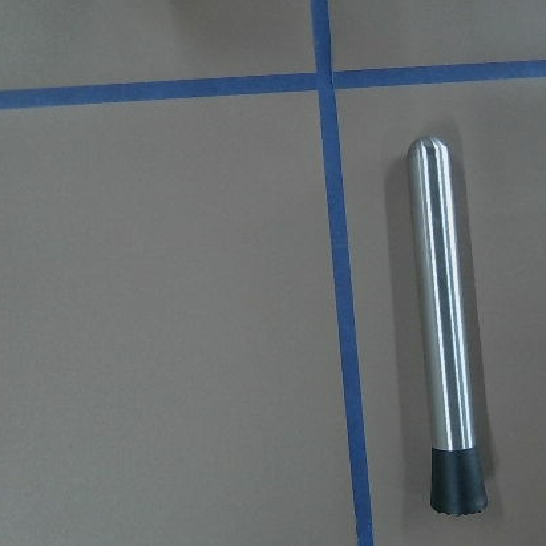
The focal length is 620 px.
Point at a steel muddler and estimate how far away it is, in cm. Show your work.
Position in the image: (447, 330)
Endpoints: (434, 139), (459, 514)
Span in the image = √((459 − 434)² + (514 − 139)²) = 376 px
Real span ≈ 20.7 cm
Depth = focal length × real span / span in the image = 620 × 20.7 / 376 = 34.1 cm
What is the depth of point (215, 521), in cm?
35.0
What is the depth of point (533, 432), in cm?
36.7
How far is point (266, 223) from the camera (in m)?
0.347
